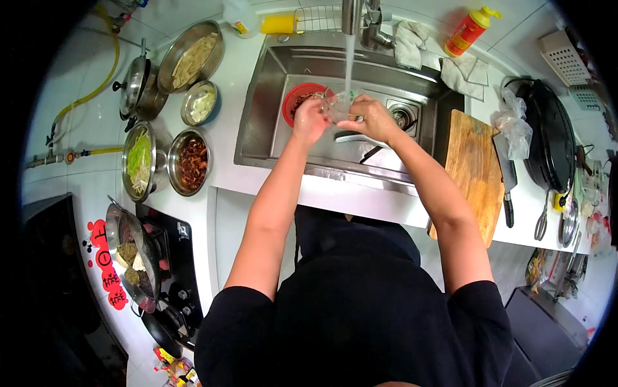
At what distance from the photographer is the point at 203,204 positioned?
0.536m

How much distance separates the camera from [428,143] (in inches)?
23.94

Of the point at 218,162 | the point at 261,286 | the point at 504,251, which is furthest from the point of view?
the point at 504,251

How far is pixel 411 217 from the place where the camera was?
19.48 inches

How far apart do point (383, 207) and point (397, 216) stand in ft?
0.150

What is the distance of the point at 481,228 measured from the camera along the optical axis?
43.1 centimetres

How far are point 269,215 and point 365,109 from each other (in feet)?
0.881

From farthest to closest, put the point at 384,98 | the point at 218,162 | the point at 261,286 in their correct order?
1. the point at 384,98
2. the point at 218,162
3. the point at 261,286

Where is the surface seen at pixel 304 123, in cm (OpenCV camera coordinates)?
(-3.9, -16.0, 38.8)

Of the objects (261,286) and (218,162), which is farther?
(218,162)

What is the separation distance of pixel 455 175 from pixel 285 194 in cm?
42.1

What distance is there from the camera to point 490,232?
0.429 m

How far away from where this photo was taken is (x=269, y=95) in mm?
582

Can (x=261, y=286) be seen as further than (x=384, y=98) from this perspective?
No

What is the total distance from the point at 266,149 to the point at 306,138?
308 mm

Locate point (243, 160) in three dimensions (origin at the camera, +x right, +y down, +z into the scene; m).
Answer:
(-0.220, -0.110, 0.507)

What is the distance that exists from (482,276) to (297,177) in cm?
37.3

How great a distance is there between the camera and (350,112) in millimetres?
375

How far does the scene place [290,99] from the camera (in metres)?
0.615

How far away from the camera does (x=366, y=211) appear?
49.5cm

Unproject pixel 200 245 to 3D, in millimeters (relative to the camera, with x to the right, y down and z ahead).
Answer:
(-420, 154, 567)

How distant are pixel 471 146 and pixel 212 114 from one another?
29.53 inches
